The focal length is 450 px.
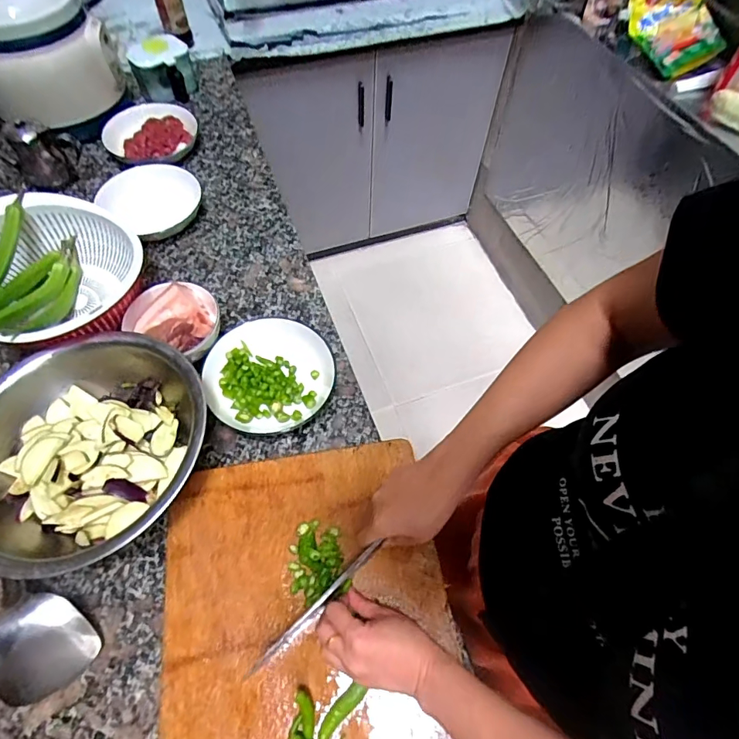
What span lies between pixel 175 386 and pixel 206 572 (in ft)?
0.752

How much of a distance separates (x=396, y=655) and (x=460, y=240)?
156.2 centimetres

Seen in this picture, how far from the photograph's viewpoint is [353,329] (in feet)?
5.382

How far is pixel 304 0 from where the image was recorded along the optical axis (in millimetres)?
1097

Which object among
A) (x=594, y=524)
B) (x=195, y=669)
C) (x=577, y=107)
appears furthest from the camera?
(x=577, y=107)

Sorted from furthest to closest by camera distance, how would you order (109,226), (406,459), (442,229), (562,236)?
(442,229), (562,236), (109,226), (406,459)

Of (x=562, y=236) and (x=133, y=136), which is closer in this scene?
(x=133, y=136)

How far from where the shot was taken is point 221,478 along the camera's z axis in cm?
53.2

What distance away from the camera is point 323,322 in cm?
67.4

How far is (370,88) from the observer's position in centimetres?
125.3

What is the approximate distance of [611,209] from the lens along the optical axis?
3.551ft

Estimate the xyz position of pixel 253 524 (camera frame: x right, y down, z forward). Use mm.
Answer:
(-132, 177, 510)

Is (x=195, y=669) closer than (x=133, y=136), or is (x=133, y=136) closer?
(x=195, y=669)

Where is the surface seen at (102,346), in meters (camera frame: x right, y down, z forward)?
(-0.333, -0.028, 0.558)

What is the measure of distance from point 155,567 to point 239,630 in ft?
0.406

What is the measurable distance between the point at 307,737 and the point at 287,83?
1410 millimetres

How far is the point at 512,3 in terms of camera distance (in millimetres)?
1151

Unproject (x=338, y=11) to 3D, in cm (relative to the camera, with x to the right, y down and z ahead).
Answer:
(-7.8, -89.5, 111.8)

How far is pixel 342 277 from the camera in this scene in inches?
64.48

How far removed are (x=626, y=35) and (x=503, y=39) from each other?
1.521ft

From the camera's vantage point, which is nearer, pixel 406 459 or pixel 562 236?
pixel 406 459

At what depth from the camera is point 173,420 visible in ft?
1.830

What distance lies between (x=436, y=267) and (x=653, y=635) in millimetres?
1518
